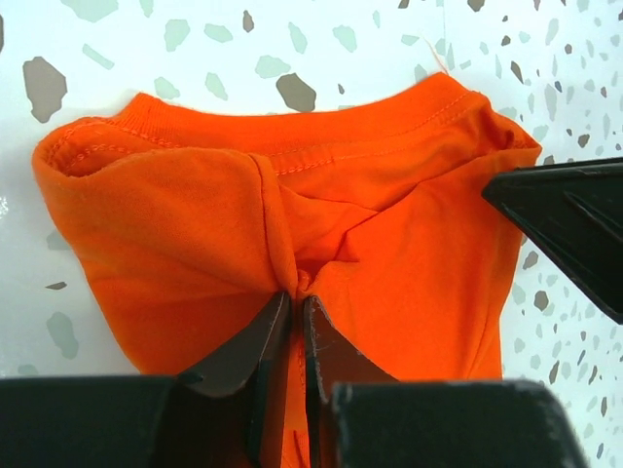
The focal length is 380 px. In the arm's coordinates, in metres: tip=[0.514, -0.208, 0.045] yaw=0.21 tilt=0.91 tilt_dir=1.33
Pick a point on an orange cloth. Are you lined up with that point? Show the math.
Orange cloth: pixel (191, 214)
Going straight down, the gripper lands at: (266, 287)
Gap right in the image ≈ -0.039 m
Gap up in the image ≈ 0.033 m
Image right, in the arm's axes = (cos(yaw), sin(yaw)) = (cos(0.21), sin(0.21)) = (0.978, 0.208)
Image up, in the arm's axes = (-sin(yaw), cos(yaw)) = (-0.208, 0.978)
Move = gap right * image right + gap up * image up = -0.039 * (0.978, 0.208) + 0.033 * (-0.208, 0.978) = (-0.045, 0.024) m
Goal = tip + move = (0.514, -0.208) + (-0.045, 0.024) = (0.469, -0.184) m
Distance to move = sqrt((-0.045)^2 + 0.024^2) = 0.051 m
Lined up (within 0.02 m)? 0.051 >= 0.02, so no
